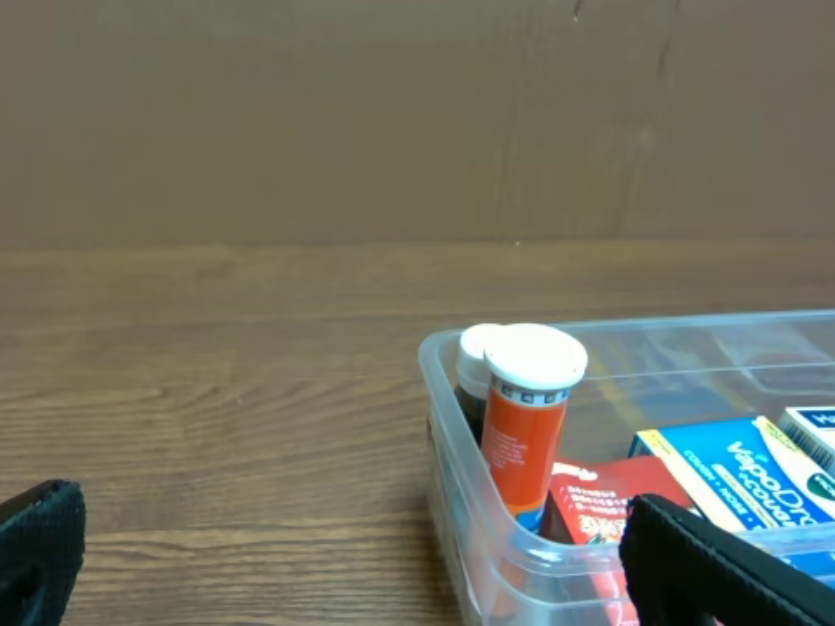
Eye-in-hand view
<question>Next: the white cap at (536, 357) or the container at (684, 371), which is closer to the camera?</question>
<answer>the white cap</answer>
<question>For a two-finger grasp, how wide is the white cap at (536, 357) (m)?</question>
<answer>roughly 0.032 meters</answer>
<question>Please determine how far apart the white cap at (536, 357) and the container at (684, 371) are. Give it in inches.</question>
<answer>roughly 6.5 inches</answer>
